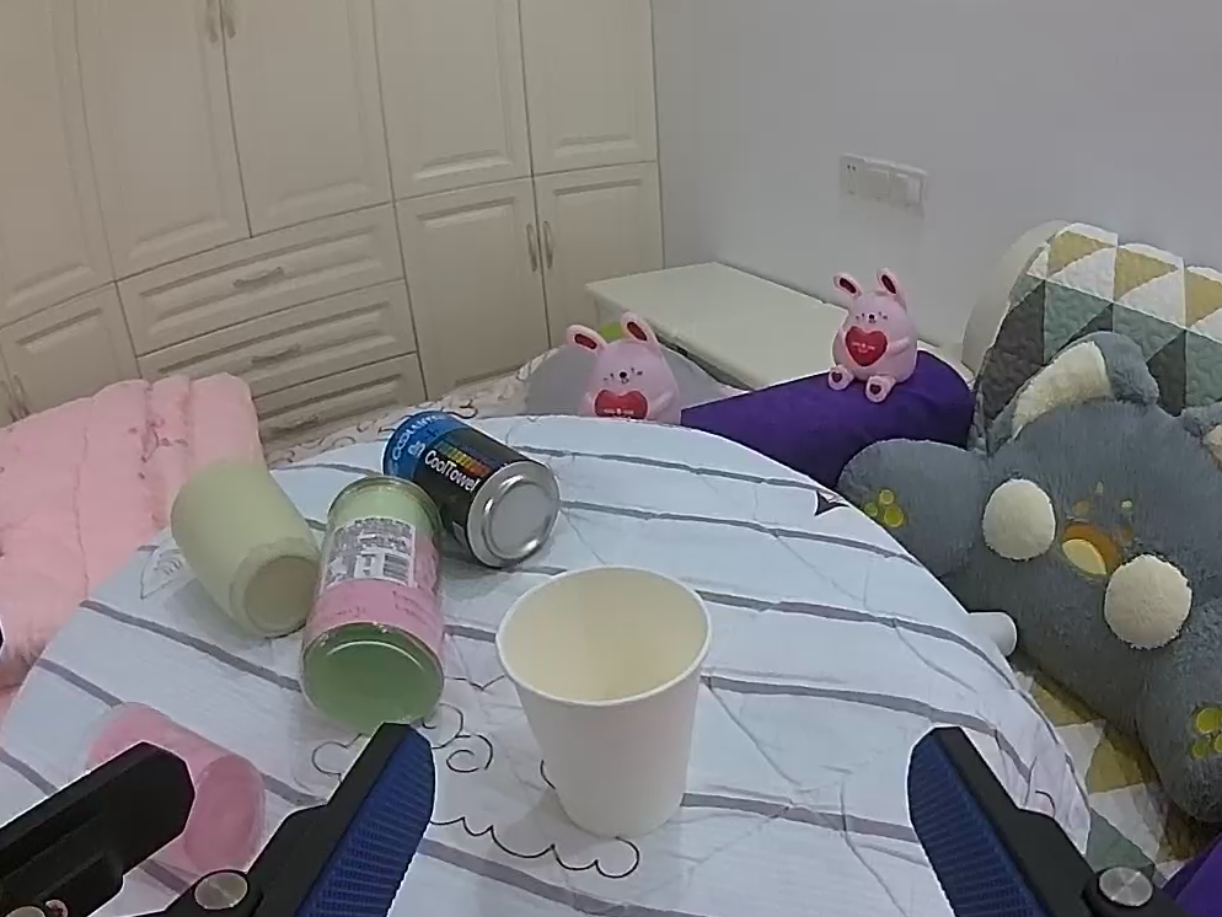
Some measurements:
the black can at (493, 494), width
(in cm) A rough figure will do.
6 cm.
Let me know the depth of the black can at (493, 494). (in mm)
408 mm.
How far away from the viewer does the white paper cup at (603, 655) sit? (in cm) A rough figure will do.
29 cm.
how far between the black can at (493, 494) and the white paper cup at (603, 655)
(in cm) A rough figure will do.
15 cm.
